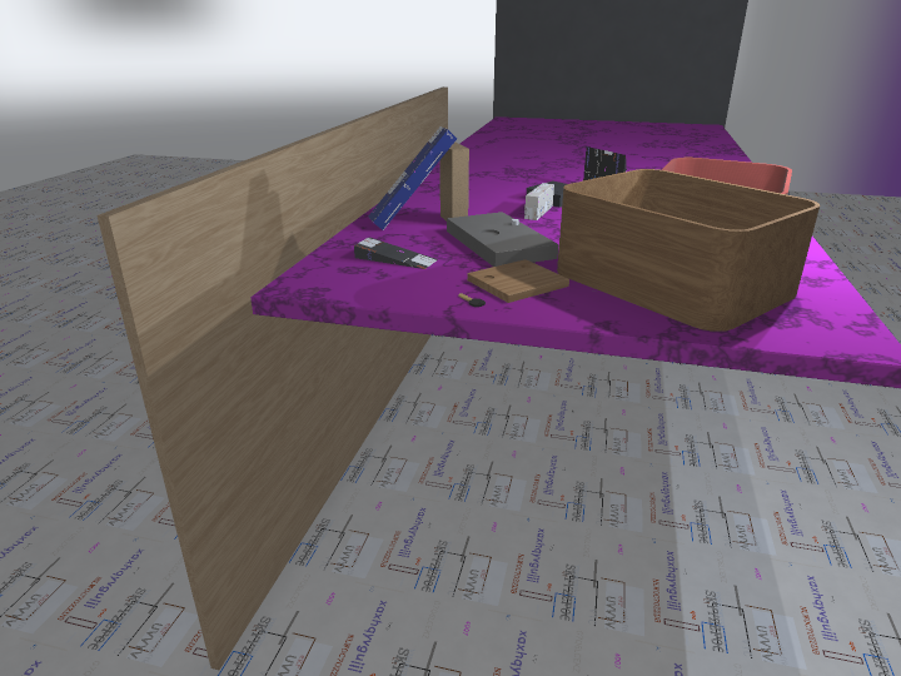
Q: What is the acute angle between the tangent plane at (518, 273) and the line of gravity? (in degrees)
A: 89°
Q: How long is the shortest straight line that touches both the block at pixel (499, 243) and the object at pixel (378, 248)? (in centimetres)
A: 7 cm
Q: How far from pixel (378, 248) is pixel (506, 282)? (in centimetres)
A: 25 cm
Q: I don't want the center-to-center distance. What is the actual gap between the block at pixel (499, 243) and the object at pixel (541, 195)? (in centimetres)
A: 6 cm
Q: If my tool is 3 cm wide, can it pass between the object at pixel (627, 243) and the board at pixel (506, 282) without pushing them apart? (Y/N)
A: N
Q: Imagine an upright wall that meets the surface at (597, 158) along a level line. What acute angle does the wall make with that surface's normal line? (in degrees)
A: 90°
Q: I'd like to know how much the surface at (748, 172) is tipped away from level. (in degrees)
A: 90°
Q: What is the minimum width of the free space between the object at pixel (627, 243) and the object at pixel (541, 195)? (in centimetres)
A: 21 cm
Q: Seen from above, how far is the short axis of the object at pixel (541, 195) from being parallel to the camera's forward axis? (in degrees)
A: 66°
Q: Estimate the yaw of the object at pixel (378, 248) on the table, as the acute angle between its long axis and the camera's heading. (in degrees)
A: 66°
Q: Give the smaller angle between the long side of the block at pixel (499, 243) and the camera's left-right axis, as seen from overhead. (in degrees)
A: 68°
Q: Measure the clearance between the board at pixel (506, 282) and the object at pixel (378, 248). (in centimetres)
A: 8 cm
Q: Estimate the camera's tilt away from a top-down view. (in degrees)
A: 63°
